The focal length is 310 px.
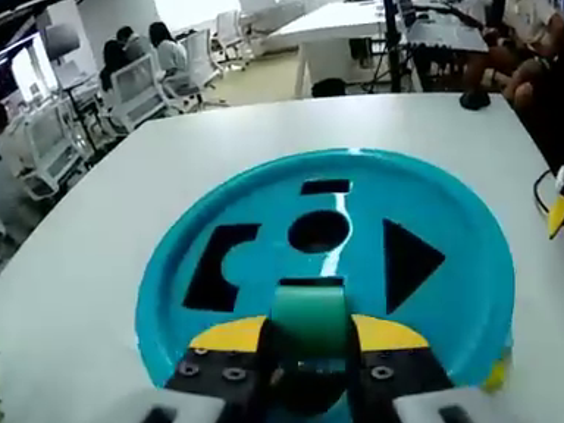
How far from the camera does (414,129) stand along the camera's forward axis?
0.589m

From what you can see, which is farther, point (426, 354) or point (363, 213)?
point (363, 213)

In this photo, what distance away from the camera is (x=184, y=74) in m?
2.485

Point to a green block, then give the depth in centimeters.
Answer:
[310,315], 11.7 centimeters

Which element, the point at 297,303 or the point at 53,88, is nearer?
the point at 297,303

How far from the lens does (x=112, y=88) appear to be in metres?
1.941

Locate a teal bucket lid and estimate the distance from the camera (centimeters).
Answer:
(222, 216), 20.6 centimeters

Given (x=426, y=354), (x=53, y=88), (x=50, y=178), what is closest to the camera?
(x=426, y=354)

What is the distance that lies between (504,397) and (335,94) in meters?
2.241

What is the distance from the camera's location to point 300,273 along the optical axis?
15.6 centimetres

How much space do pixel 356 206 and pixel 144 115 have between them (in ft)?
8.096

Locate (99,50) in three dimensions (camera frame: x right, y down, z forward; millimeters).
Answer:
(-3708, -3061, 4733)

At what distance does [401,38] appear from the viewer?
0.807 meters

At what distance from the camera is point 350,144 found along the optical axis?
0.602 meters

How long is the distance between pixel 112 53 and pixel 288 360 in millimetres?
2667

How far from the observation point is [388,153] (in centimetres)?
20.1

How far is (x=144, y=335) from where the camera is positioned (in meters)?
0.138

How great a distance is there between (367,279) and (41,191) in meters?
2.595

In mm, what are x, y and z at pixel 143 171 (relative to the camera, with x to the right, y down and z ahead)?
(-360, -98, 738)
